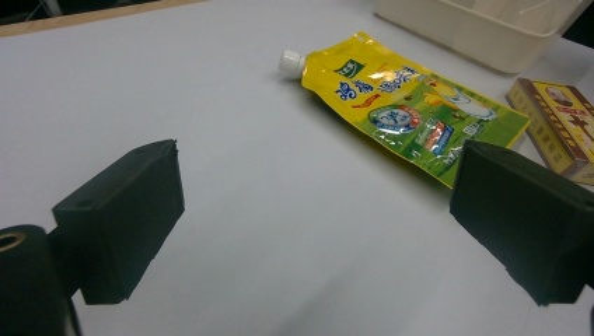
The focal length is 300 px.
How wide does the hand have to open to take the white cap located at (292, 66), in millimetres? About 21 millimetres
